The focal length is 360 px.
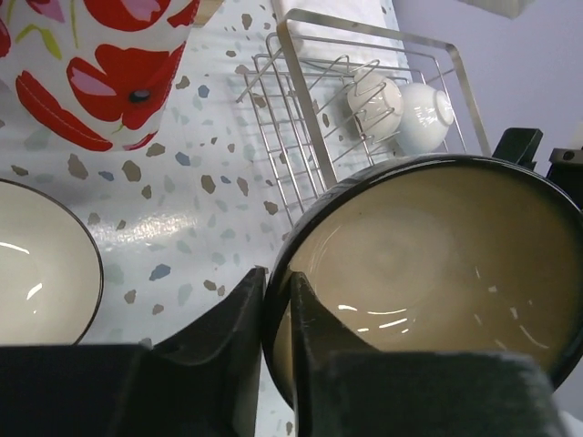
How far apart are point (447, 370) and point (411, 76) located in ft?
2.43

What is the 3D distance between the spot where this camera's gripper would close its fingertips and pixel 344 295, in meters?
0.03

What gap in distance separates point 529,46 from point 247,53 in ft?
1.64

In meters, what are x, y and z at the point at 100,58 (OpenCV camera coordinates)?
(-0.079, -0.066, 0.142)

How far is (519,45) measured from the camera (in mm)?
607

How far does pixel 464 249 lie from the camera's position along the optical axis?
15.0cm

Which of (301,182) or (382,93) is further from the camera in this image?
(382,93)

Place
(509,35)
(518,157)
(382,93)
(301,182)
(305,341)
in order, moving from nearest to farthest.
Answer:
(305,341) < (518,157) < (301,182) < (382,93) < (509,35)

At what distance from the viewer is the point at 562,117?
577 mm

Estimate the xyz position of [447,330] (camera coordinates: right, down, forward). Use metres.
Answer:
(0.067, 0.049, 0.157)

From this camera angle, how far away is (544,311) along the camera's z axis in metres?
0.14

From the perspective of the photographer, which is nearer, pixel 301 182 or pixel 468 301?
pixel 468 301

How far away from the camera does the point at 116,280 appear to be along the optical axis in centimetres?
27.4

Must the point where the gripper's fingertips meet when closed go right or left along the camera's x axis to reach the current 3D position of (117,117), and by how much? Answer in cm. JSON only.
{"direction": "left", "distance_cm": 8.0}

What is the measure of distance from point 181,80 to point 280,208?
164 mm

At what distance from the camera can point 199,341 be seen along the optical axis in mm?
77

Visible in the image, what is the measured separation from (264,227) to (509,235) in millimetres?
269

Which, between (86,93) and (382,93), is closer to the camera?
(86,93)

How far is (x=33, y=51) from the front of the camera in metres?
0.16

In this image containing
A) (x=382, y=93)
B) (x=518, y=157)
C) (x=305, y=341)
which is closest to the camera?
(x=305, y=341)

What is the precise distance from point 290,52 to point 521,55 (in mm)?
523

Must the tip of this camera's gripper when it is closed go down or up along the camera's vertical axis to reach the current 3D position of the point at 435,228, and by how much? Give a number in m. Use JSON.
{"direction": "up", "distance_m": 0.022}

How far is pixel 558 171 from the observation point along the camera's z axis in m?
0.23

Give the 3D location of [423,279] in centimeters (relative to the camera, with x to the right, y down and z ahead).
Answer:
(5.6, 2.6, 15.7)

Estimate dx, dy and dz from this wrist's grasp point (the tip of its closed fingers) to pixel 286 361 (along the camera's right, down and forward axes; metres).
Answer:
(0.004, 0.028, -0.016)

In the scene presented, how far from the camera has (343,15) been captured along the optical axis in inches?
21.09

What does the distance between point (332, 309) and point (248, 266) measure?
0.21 m
